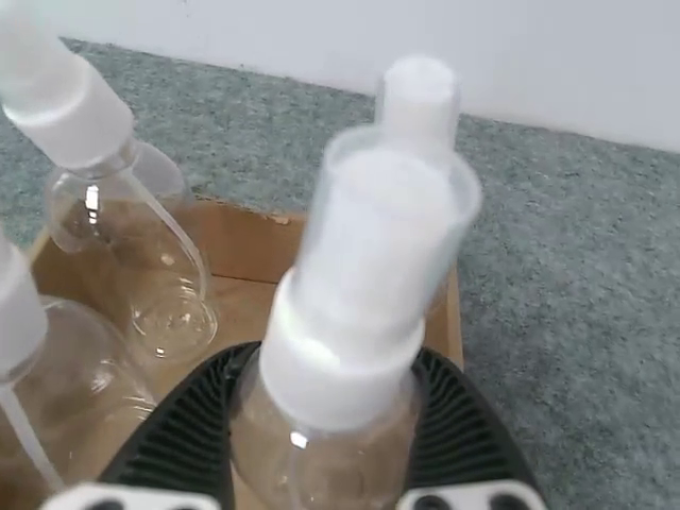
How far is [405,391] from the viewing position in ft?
0.346

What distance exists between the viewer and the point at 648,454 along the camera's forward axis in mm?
200

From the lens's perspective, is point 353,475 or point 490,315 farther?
point 490,315

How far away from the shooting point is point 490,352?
218mm

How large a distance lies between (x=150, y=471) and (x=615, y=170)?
301 millimetres

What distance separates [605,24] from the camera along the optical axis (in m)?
0.253

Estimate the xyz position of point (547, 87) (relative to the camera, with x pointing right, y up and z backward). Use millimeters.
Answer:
(119, 101, -289)

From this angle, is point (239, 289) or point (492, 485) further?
point (239, 289)

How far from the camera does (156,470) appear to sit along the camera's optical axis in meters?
0.081

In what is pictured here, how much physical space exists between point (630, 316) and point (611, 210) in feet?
0.221

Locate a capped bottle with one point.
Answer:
(356, 288)

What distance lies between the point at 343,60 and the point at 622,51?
15.9 cm

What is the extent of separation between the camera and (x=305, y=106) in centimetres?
31.5

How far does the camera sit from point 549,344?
0.222m

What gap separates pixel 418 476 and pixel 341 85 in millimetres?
282

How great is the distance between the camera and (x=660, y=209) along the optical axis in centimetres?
27.6

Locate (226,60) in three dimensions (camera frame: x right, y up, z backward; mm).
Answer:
(-83, 132, -324)

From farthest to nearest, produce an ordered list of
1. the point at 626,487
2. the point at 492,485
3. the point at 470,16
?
1. the point at 470,16
2. the point at 626,487
3. the point at 492,485
